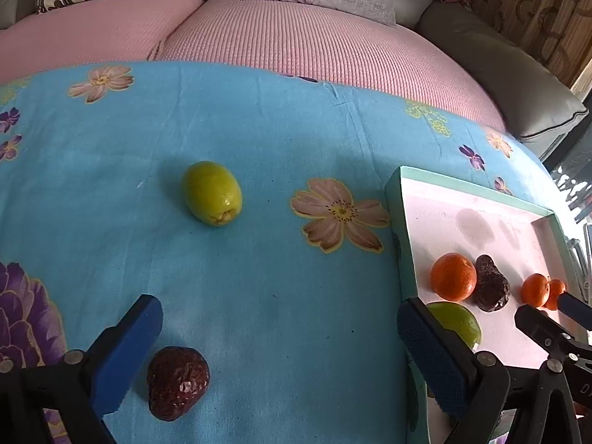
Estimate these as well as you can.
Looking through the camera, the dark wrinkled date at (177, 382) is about 11cm away.
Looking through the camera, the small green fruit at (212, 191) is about 18cm away.
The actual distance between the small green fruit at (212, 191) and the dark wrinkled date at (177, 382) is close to 12cm.
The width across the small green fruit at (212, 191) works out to 4cm.
